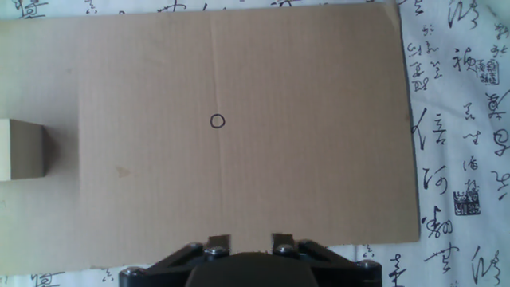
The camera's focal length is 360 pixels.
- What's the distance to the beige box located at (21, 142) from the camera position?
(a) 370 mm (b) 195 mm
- (a) 370 mm
